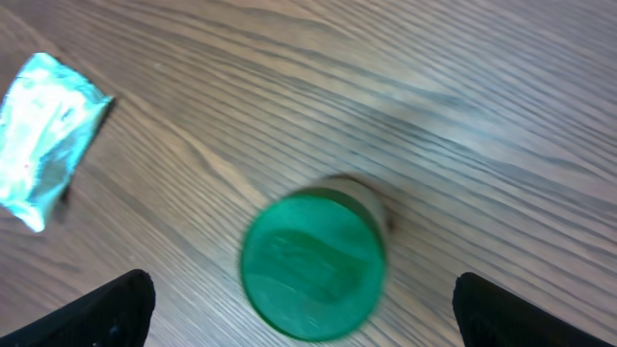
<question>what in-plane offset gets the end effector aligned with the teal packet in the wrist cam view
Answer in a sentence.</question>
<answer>To line the gripper up with the teal packet, it should move 20.2 cm to the left and 1.7 cm up.</answer>
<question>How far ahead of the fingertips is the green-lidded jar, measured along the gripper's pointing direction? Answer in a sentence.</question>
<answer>For the fingertips to be even with the green-lidded jar, the arm must advance 3.3 cm.</answer>
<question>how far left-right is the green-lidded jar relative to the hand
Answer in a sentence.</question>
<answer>Measured left/right from the fingertips, the green-lidded jar sits 0.3 cm to the right.</answer>
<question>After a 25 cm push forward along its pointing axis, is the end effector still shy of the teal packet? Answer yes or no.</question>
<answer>No.</answer>
